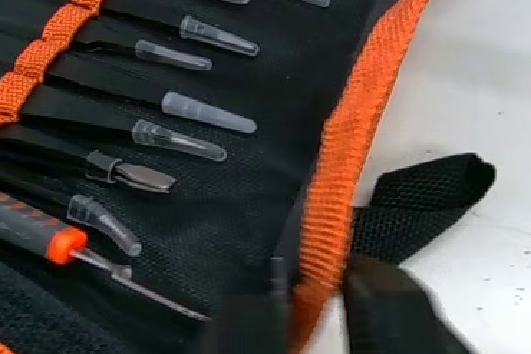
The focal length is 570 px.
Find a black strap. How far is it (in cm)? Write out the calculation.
Pixel: (422, 198)
Edge pixels: (390, 172), (439, 234)
Span in the image = sqrt((439 - 390)^2 + (234 - 172)^2) = 79 px
Actual span ≈ 1.9 cm
Depth = focal length * actual span / span in the image = 570 * 1.9 / 79 = 13.7 cm
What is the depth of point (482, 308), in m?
0.137
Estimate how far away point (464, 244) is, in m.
0.145
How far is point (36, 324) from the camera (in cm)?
11.8
